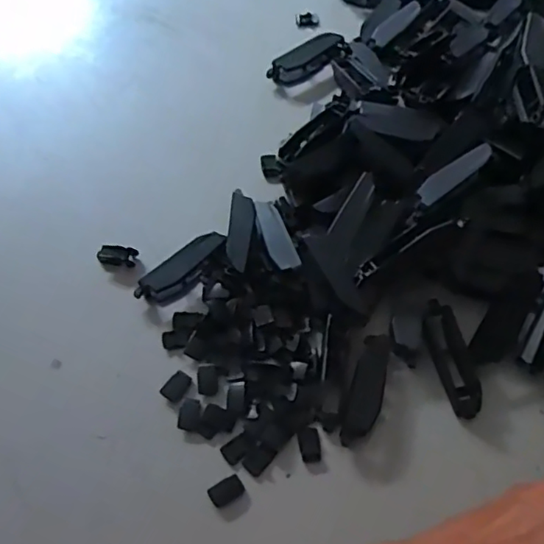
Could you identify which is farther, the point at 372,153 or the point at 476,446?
the point at 372,153

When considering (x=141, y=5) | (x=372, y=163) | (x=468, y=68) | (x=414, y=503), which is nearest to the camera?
(x=414, y=503)

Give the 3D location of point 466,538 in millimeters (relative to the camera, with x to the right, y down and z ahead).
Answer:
(98, 134, 291)

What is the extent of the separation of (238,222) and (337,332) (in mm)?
107

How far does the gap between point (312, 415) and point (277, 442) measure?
1.09 inches

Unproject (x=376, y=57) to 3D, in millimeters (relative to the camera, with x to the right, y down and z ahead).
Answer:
(88, -179, 518)

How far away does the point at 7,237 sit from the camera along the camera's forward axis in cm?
45.3

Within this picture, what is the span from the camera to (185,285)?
0.412 m

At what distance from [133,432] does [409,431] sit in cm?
17.3

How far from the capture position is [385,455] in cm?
35.4

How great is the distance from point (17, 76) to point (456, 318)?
1.403ft

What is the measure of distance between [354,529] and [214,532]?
0.264ft

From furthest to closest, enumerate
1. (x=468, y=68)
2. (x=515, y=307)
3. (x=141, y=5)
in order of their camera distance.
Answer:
(x=141, y=5) > (x=468, y=68) > (x=515, y=307)

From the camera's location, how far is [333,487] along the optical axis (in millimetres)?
343

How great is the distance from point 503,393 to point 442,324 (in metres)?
0.057

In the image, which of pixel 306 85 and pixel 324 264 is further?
pixel 306 85

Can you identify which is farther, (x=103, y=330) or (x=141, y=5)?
(x=141, y=5)

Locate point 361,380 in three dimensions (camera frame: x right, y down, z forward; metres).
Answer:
(0.056, 0.070, 0.372)

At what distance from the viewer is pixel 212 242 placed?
1.377ft

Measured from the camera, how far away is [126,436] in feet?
1.187

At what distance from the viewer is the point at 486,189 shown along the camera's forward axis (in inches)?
16.37

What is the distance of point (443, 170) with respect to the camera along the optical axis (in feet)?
1.312

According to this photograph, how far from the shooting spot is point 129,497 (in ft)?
1.133
